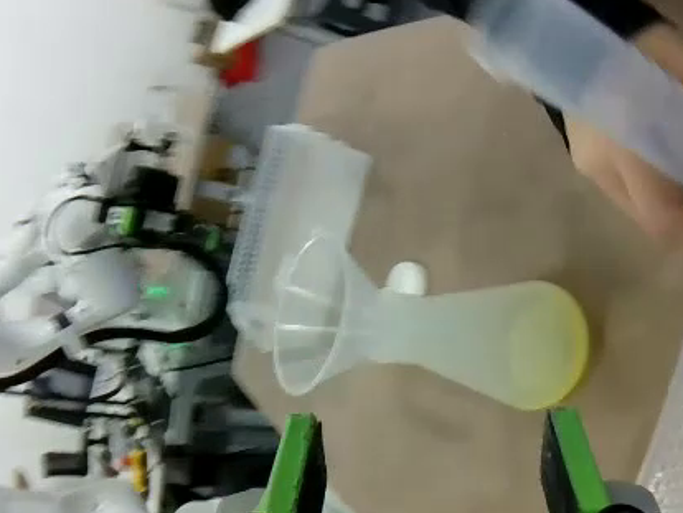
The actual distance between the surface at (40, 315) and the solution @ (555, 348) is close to 70.7 cm.
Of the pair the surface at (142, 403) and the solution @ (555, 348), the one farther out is the surface at (142, 403).
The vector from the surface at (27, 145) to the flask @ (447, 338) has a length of 399.9 cm.
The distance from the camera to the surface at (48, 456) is 388.4 cm.
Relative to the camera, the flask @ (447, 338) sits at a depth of 38.4 cm.
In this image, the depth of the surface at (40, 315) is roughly 79.5 cm.
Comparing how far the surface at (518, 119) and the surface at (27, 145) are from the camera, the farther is the surface at (27, 145).
